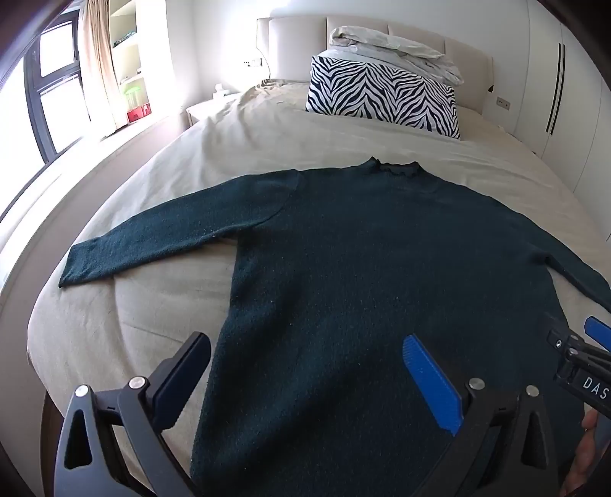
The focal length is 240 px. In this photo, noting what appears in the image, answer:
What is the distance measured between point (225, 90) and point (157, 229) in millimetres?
2130

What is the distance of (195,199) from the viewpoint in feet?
1.071

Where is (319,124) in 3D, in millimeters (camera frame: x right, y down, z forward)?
(40, -412, 605)

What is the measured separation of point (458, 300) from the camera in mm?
223

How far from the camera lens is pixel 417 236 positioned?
0.291 meters

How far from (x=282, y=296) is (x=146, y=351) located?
6.21 inches

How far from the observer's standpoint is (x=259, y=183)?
0.349 m

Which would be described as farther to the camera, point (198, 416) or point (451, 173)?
point (451, 173)

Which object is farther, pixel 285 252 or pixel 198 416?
pixel 285 252

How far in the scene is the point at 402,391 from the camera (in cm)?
16.6

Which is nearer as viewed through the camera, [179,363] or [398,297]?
[179,363]

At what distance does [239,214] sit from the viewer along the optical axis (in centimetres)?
30.8

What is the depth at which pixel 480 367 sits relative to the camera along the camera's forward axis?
16.9 cm

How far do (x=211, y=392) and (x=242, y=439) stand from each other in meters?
0.046

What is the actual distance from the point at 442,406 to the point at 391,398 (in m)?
0.121

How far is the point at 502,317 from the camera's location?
20.3 centimetres

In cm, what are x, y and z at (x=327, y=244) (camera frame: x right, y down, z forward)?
(2.5, -2.3, 27.8)
